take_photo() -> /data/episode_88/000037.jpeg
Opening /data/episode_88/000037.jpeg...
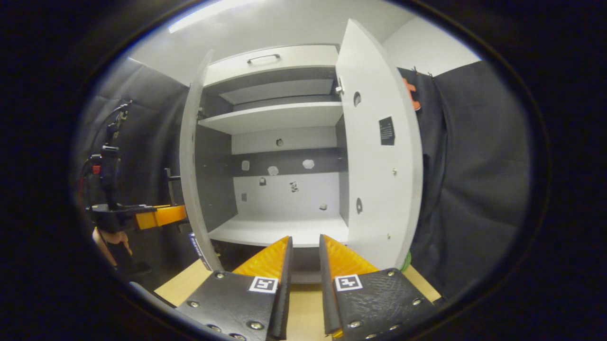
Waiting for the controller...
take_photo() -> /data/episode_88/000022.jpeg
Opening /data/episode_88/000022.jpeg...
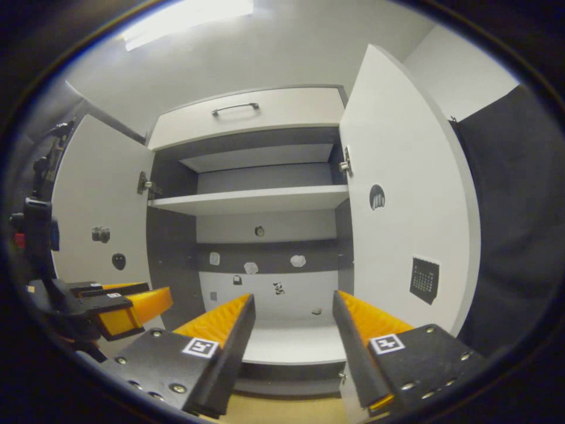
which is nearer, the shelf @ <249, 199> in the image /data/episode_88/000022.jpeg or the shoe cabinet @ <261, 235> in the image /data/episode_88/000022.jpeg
Looking at the shelf @ <249, 199> in the image /data/episode_88/000022.jpeg and the shoe cabinet @ <261, 235> in the image /data/episode_88/000022.jpeg, the camera sits closer to the shelf.
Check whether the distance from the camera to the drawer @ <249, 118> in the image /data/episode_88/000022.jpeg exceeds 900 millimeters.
No
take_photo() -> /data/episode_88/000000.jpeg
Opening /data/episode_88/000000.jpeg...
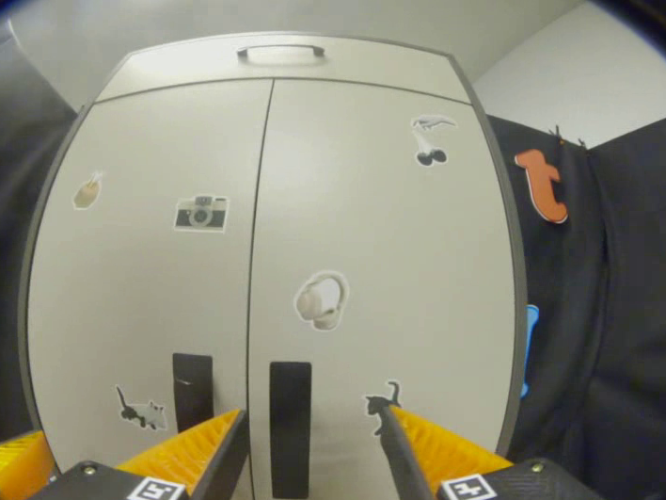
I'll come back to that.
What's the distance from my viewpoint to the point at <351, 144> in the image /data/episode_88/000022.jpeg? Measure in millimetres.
The point at <351, 144> in the image /data/episode_88/000022.jpeg sits 315 millimeters from the camera.
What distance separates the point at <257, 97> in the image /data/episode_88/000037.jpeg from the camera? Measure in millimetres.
The camera sees the point at <257, 97> in the image /data/episode_88/000037.jpeg at a depth of 607 millimeters.
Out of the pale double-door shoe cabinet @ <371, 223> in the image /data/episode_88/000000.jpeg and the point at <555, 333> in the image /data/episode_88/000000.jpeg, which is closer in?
Of the pale double-door shoe cabinet @ <371, 223> in the image /data/episode_88/000000.jpeg and the point at <555, 333> in the image /data/episode_88/000000.jpeg, nearest the camera position is the pale double-door shoe cabinet @ <371, 223> in the image /data/episode_88/000000.jpeg.
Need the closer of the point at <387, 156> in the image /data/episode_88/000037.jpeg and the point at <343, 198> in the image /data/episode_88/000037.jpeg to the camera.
Of the point at <387, 156> in the image /data/episode_88/000037.jpeg and the point at <343, 198> in the image /data/episode_88/000037.jpeg, nearest the camera position is the point at <387, 156> in the image /data/episode_88/000037.jpeg.
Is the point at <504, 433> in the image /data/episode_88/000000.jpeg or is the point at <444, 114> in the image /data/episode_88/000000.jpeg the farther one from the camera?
Comparing how far the point at <504, 433> in the image /data/episode_88/000000.jpeg and the point at <444, 114> in the image /data/episode_88/000000.jpeg are from the camera, the farther is the point at <444, 114> in the image /data/episode_88/000000.jpeg.
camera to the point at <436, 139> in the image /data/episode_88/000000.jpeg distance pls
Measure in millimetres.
The point at <436, 139> in the image /data/episode_88/000000.jpeg sits 296 millimeters from the camera.
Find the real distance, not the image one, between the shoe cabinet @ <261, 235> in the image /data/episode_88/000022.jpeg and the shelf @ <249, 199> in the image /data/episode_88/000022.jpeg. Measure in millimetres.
Between the shoe cabinet @ <261, 235> in the image /data/episode_88/000022.jpeg and the shelf @ <249, 199> in the image /data/episode_88/000022.jpeg, the distance is 258 millimeters.
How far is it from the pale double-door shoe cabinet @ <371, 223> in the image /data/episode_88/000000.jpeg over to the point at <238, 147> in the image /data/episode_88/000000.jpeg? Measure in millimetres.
The vector from the pale double-door shoe cabinet @ <371, 223> in the image /data/episode_88/000000.jpeg to the point at <238, 147> in the image /data/episode_88/000000.jpeg has a length of 153 millimeters.
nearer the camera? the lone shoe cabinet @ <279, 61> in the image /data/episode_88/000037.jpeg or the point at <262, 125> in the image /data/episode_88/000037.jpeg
When the lone shoe cabinet @ <279, 61> in the image /data/episode_88/000037.jpeg and the point at <262, 125> in the image /data/episode_88/000037.jpeg are compared by distance to the camera, the closer is the lone shoe cabinet @ <279, 61> in the image /data/episode_88/000037.jpeg.
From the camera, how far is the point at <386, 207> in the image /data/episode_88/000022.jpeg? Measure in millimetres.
The point at <386, 207> in the image /data/episode_88/000022.jpeg has a depth from the camera of 206 millimeters.
